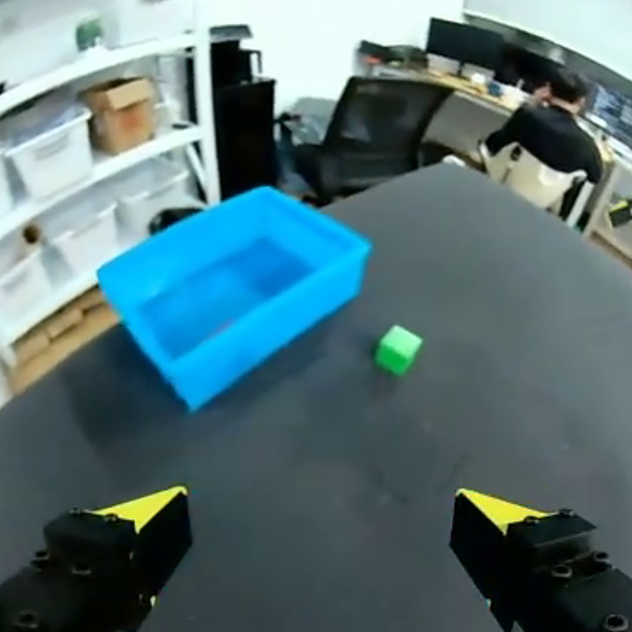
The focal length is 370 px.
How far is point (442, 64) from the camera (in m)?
2.14
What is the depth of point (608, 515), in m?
0.26
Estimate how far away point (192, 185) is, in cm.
151.1
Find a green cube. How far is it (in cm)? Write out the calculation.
Location: (396, 353)
Endpoints: (387, 371), (407, 330)
Span in pixels = sqrt((407 - 387)^2 + (371 - 330)^2) = 46 px
Physical span: about 4.2 cm
Depth = focal length * physical span / span in pixels = 370 * 4.2 / 46 = 33.8 cm
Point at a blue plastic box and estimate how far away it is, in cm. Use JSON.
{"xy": [220, 290], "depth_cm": 39.0}
